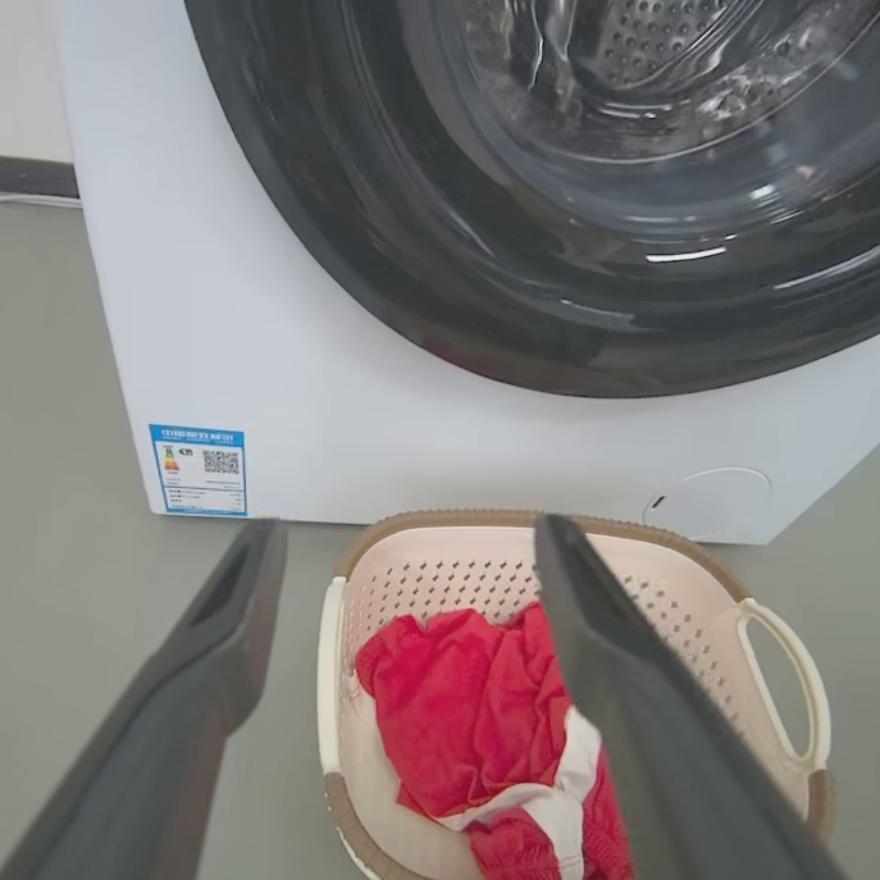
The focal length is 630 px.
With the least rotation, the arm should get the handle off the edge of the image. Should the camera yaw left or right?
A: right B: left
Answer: B
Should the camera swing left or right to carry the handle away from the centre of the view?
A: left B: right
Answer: A
